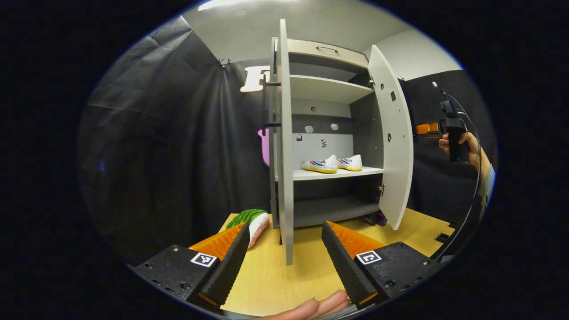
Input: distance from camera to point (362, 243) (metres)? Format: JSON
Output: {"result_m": 0.086}
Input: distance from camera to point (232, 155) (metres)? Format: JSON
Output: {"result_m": 0.871}
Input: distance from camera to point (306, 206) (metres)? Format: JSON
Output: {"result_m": 0.583}
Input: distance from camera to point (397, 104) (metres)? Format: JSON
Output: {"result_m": 0.368}
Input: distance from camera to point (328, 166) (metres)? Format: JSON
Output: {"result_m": 0.503}
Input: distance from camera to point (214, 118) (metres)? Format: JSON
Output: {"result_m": 0.793}
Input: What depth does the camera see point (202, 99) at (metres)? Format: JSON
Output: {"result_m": 0.667}
